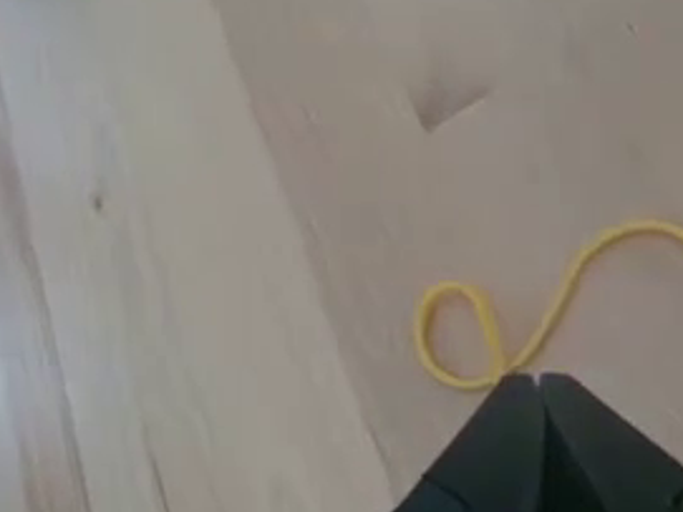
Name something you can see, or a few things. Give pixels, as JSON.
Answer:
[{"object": "yellow band", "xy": [641, 296]}]

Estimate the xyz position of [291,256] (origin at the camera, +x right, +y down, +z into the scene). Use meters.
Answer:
(-0.013, 0.000, 0.240)

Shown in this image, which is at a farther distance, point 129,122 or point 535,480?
point 129,122

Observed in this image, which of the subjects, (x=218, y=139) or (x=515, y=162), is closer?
(x=515, y=162)

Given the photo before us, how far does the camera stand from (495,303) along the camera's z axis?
0.203 m

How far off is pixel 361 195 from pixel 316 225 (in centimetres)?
1.6

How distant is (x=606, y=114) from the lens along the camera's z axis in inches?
7.95

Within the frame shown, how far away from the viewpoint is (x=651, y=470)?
7.2 cm

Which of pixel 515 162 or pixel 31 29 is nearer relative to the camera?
pixel 515 162

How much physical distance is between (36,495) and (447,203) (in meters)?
0.156

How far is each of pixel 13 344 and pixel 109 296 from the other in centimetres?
4.2

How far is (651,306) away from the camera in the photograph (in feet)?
0.598

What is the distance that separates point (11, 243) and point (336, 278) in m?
0.134

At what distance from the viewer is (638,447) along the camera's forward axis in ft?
0.253

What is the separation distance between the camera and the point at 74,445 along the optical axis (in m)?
0.261

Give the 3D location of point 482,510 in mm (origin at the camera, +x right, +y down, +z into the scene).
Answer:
(12, 21, 66)

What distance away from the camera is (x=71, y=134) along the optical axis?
0.993 ft

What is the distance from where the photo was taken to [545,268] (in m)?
0.199
